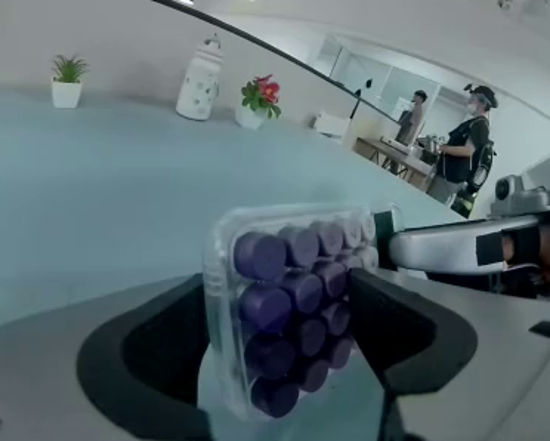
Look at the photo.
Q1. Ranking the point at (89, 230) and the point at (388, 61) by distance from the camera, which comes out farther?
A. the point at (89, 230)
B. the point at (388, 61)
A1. B

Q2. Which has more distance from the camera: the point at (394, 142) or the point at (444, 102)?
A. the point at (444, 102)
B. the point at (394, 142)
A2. A

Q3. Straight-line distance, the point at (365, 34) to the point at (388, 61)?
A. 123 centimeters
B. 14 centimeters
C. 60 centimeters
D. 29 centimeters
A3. A

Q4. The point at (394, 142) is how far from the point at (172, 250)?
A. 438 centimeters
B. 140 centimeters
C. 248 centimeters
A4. C

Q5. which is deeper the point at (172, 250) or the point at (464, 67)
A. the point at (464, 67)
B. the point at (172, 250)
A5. A

